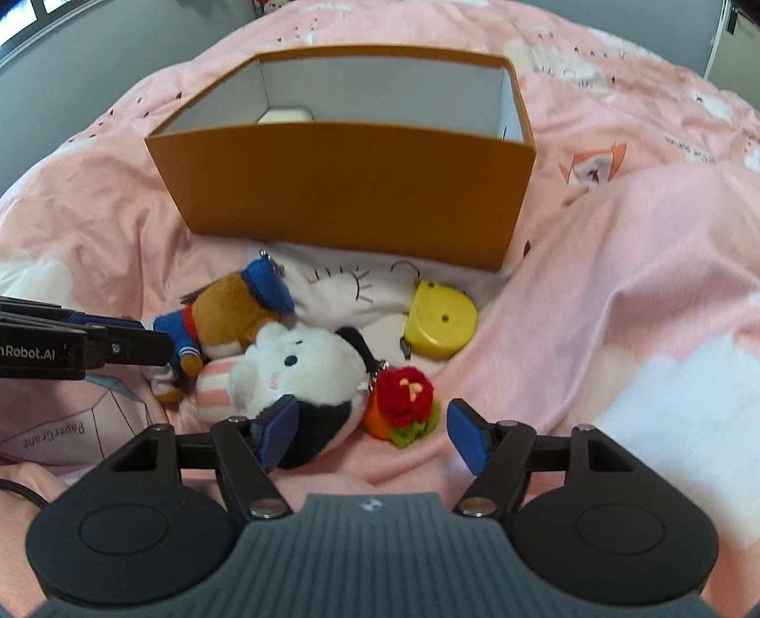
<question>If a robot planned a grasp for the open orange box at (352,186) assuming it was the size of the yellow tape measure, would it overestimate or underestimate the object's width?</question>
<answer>underestimate</answer>
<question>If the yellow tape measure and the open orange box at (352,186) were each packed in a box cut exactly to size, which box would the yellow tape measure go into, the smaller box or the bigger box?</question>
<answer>the smaller box</answer>
